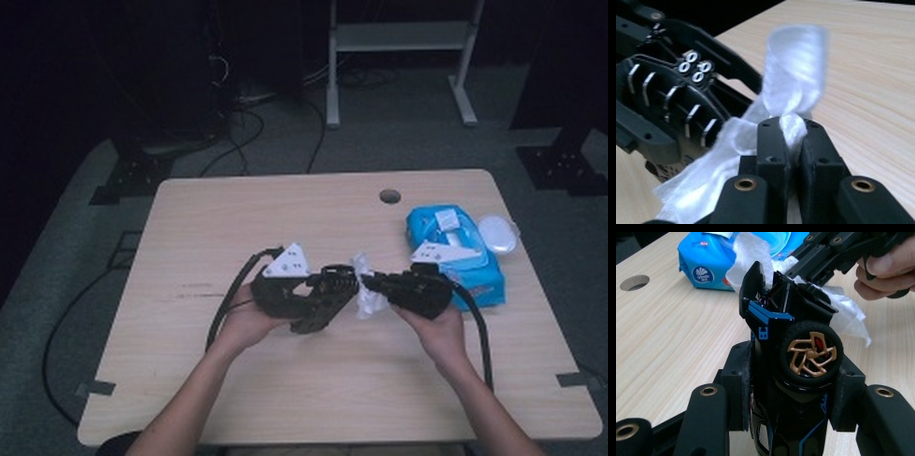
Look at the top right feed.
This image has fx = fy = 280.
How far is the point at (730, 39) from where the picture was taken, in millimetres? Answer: Around 532 mm.
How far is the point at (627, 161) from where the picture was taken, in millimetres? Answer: Around 313 mm.
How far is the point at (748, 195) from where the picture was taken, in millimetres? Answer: Around 64 mm.
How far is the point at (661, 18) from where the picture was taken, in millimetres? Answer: Around 161 mm.
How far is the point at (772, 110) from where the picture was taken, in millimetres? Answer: Around 109 mm.
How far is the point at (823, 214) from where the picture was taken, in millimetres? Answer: Around 75 mm.
